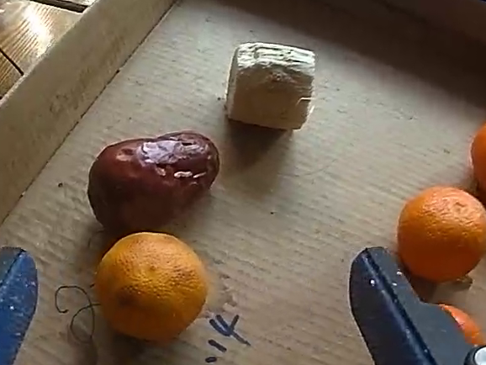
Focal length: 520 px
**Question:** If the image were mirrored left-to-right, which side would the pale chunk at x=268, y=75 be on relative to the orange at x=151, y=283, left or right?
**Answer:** left

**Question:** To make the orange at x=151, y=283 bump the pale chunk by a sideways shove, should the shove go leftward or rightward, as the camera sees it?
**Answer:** rightward

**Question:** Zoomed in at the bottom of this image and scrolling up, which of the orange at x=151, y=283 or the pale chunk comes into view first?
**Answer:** the orange

